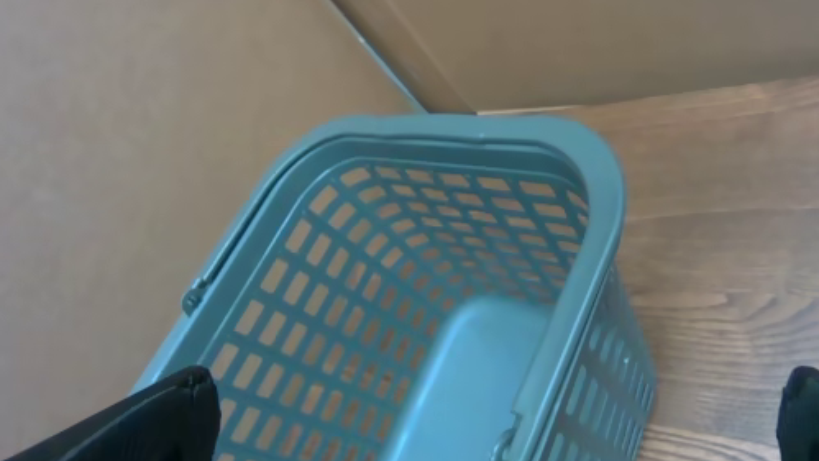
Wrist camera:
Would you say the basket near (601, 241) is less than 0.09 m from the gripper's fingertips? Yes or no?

no

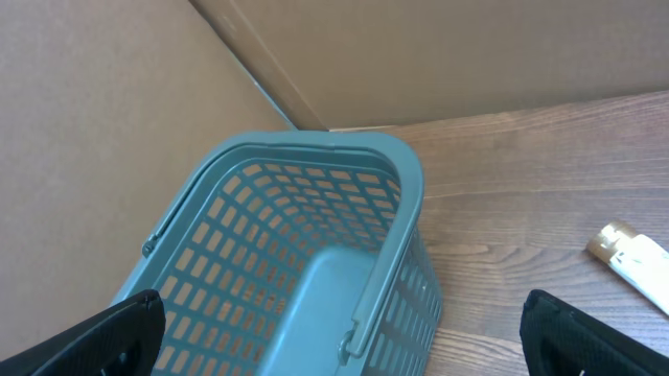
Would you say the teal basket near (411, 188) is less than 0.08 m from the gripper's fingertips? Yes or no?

no

